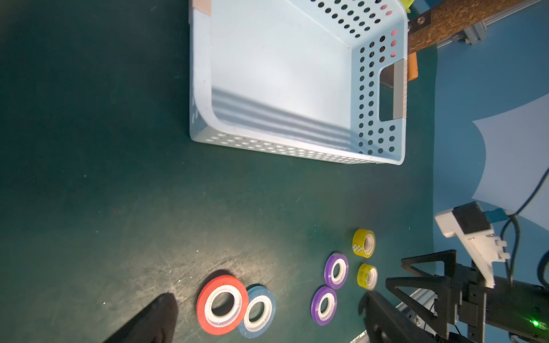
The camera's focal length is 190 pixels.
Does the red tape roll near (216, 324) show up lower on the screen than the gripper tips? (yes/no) yes
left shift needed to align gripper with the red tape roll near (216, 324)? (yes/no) yes
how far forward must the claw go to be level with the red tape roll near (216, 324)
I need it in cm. 5.4
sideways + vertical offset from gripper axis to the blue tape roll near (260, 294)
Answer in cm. left by 1.4 and down by 13.3
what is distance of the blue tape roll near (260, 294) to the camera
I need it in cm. 23.4
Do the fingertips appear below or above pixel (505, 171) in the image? below
